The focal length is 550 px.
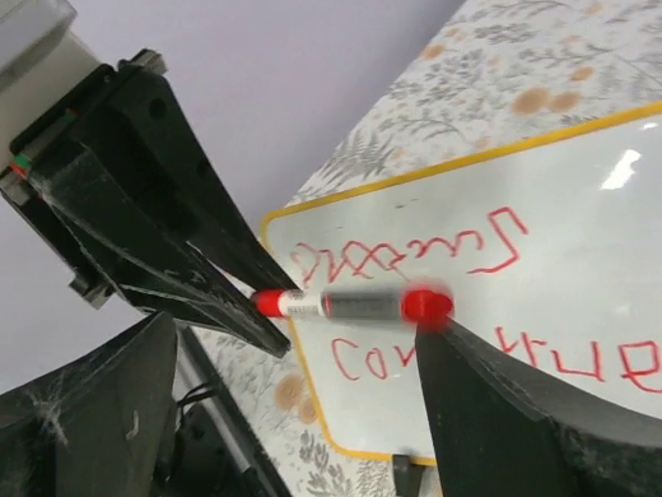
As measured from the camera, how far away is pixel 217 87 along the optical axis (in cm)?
73.6

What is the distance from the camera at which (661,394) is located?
306mm

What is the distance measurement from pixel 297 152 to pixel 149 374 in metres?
0.733

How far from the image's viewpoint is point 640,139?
0.277 meters

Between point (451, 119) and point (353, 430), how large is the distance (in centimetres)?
40.0

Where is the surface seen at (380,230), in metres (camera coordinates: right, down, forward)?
(0.033, -0.012, 0.378)

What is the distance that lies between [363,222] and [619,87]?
0.333 m

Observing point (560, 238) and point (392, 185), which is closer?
point (560, 238)

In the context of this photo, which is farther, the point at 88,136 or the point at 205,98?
the point at 205,98

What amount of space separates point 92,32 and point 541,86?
0.518 m

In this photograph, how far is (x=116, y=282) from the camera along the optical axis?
237 mm

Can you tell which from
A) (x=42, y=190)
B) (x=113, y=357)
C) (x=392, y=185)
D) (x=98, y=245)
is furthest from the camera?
(x=392, y=185)

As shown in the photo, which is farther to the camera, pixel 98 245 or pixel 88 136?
pixel 98 245

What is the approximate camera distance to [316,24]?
0.776 m

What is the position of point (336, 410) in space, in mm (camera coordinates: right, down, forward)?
(4, 132, 448)

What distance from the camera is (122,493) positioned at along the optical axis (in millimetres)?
100

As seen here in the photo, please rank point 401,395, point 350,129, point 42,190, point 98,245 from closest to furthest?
point 42,190, point 98,245, point 401,395, point 350,129

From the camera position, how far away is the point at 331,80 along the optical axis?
819mm

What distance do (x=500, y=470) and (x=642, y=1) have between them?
66.0cm

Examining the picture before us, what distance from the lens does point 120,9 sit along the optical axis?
64.5cm

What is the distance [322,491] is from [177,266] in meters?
0.336

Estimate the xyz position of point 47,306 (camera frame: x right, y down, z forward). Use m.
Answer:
(-0.386, 0.079, 0.723)

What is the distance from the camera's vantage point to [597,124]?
288mm
